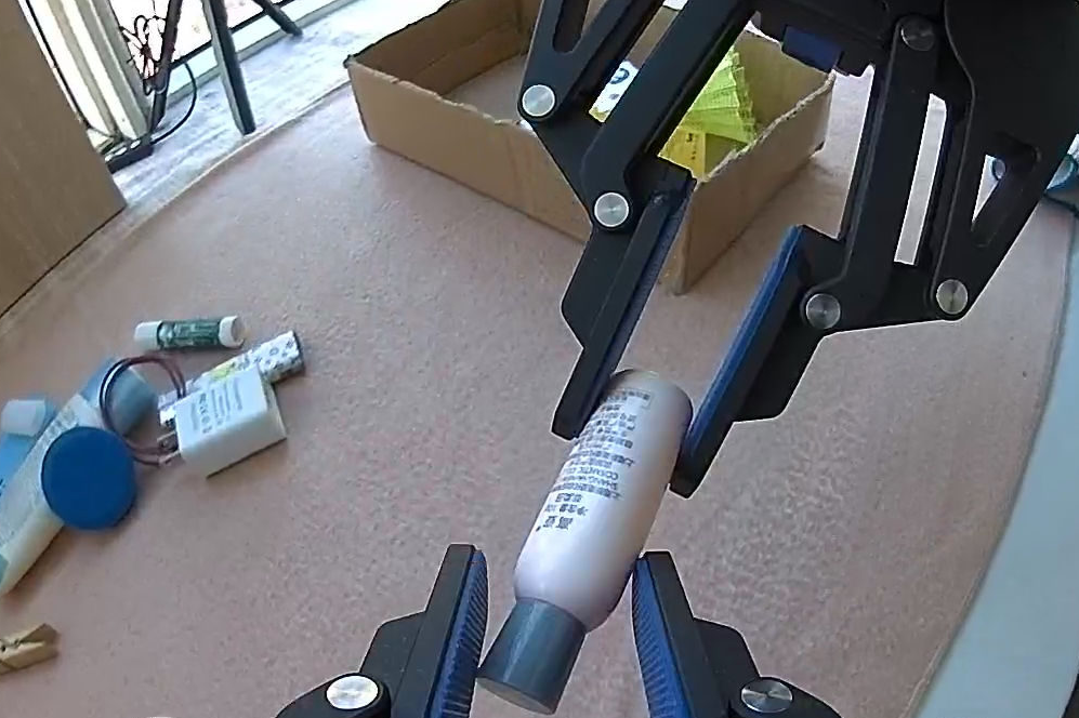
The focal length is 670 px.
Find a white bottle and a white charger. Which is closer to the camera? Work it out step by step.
White bottle: at (600, 509), depth ≈ 11.8 cm
White charger: at (227, 421), depth ≈ 26.6 cm
Compare the depths: 11.8 < 26.6
Closer: white bottle
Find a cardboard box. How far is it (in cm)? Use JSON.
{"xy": [413, 100], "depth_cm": 34.2}
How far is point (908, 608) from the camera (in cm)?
21.9
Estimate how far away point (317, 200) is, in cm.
38.7
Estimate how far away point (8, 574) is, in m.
0.231
